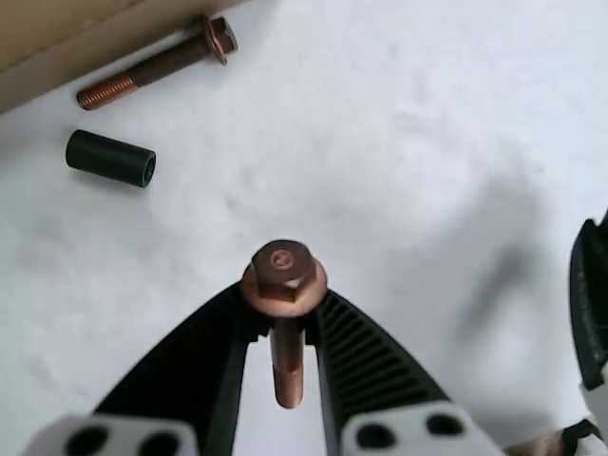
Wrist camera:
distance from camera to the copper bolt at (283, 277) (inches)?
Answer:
4.4 in.
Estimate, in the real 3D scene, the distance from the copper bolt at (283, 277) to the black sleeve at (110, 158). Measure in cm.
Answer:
12.3 cm.
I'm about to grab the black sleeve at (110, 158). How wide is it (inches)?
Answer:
0.7 in.
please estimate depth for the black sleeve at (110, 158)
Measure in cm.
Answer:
19.3 cm.
